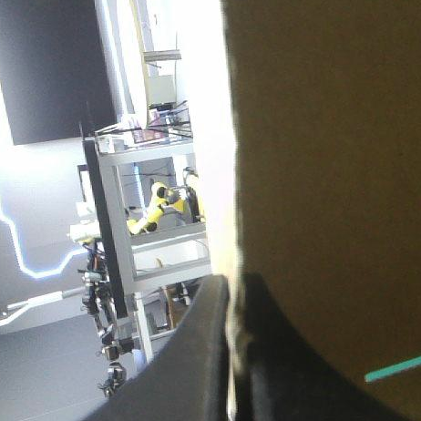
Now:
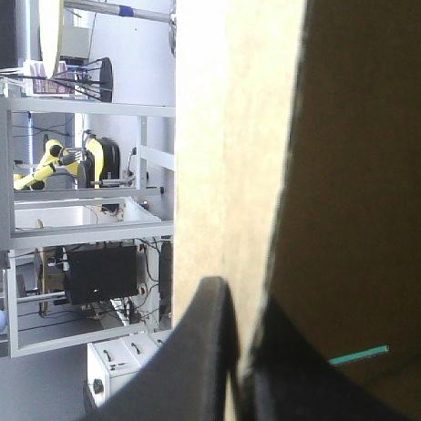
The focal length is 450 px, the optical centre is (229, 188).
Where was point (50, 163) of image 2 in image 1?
[159, 205]
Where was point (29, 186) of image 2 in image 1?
[145, 229]
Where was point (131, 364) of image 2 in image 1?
hidden
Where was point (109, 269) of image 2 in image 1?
hidden
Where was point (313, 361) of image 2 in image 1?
on the gripper
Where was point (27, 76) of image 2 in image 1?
[126, 129]
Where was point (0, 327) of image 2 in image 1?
[139, 365]
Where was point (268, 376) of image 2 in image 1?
on the gripper
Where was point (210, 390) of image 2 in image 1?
on the gripper
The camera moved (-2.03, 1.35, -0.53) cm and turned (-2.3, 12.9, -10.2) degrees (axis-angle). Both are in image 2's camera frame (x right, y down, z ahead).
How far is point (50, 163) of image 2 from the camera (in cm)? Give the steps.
Match in image 1: (159, 205)
Lens distortion: small
Corrected for the turn = (159, 205) rotated by (2.3, -12.9, 10.2) degrees = (50, 165)
Parallax in y = 165 - 163 = 2 px, too small to triangulate
Depth by eye ≈ 531.7 cm
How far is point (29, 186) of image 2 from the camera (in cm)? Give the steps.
Match in image 1: (145, 229)
Lens distortion: small
Corrected for the turn = (145, 229) rotated by (2.3, -12.9, 10.2) degrees = (30, 187)
Parallax in x = 30 - 29 = 1 px, too small to triangulate
Depth by eye ≈ 524.3 cm
